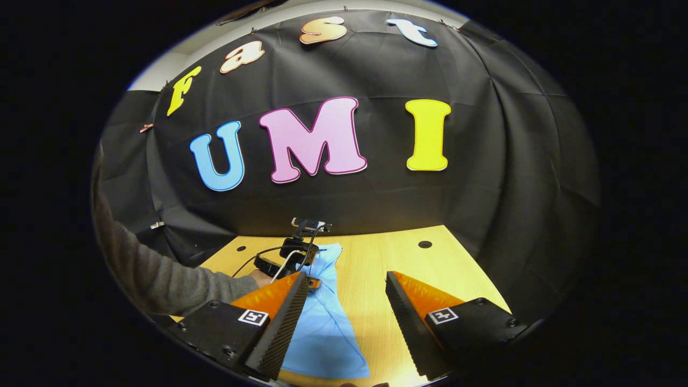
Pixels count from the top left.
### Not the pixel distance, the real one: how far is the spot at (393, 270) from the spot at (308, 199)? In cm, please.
Around 42.3 cm.

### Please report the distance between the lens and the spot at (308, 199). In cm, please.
Around 65.8 cm.

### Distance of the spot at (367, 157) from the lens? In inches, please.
Around 22.8 in.

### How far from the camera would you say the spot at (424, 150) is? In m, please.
Around 0.550 m.

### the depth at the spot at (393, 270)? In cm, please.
Around 45.9 cm.

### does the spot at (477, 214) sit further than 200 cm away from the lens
No.

